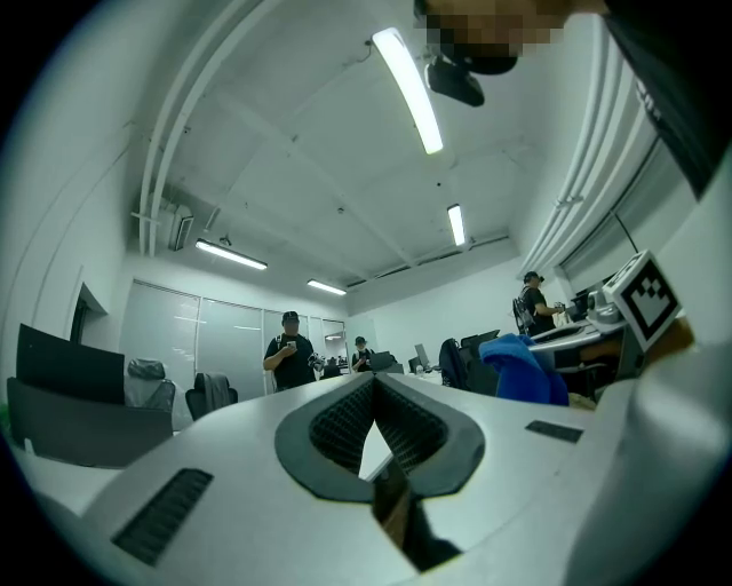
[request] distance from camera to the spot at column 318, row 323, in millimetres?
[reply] approximately 4200 millimetres
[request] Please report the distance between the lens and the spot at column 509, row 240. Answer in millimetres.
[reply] approximately 3493 millimetres
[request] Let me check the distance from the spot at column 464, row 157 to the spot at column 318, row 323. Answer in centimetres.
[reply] approximately 441.6 centimetres
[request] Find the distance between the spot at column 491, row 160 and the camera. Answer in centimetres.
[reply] approximately 185.4 centimetres
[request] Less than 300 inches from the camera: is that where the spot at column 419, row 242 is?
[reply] yes
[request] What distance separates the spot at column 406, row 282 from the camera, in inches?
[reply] approximately 184.3 inches
